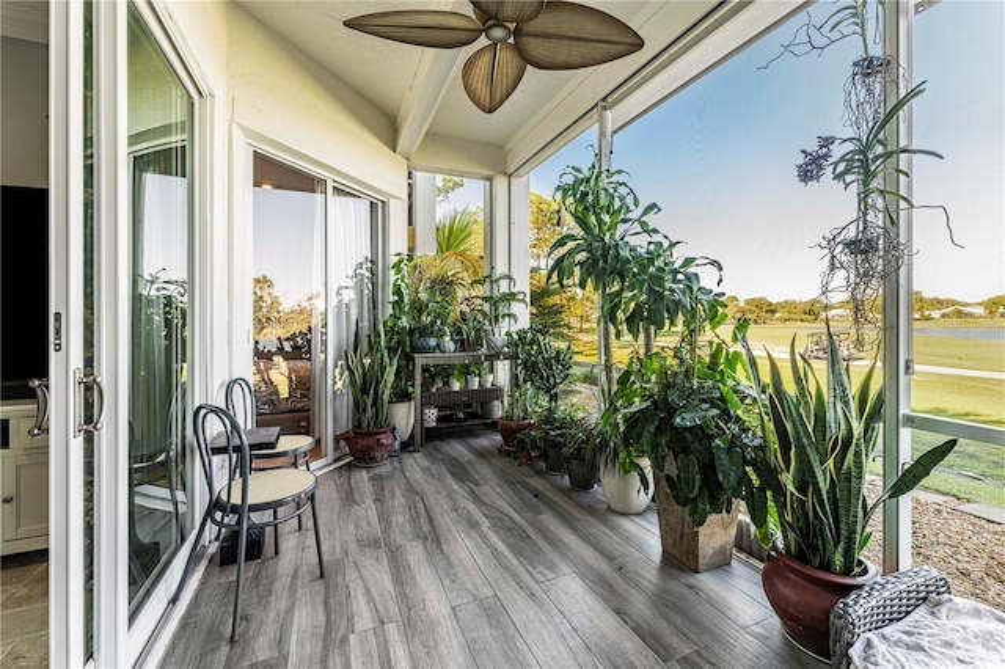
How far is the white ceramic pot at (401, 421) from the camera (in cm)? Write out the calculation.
Edges: (402, 400), (402, 442)
Actual size ≈ 37.8 cm
Size in pixels = 442 - 400 = 42 px
Focal length ≈ 400 px
Depth = focal length × actual size / size in pixels = 400 × 37.8 / 42 = 360.0 cm
